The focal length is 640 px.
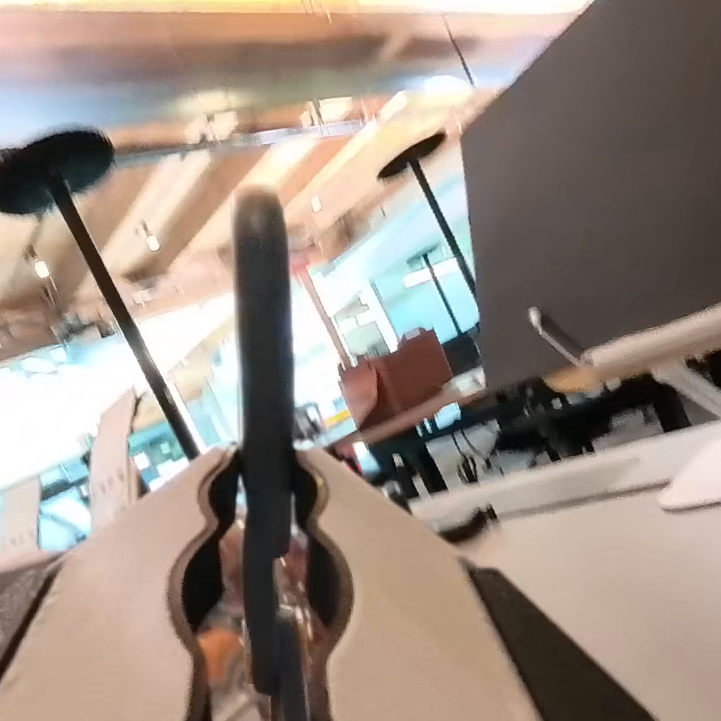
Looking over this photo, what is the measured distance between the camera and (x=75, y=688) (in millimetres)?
65

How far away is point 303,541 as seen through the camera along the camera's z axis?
0.29m

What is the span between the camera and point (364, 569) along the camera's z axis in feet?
0.30

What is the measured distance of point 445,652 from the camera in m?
0.08

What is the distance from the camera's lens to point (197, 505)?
0.342ft

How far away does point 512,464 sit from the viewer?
4.01 m

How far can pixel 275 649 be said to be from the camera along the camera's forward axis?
0.13m
